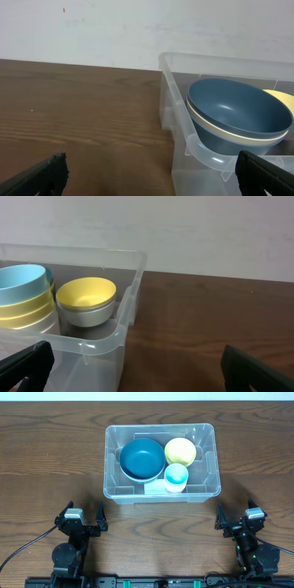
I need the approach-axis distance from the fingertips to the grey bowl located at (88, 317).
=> roughly 200 millimetres
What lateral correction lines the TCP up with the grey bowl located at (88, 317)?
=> left 84 millimetres
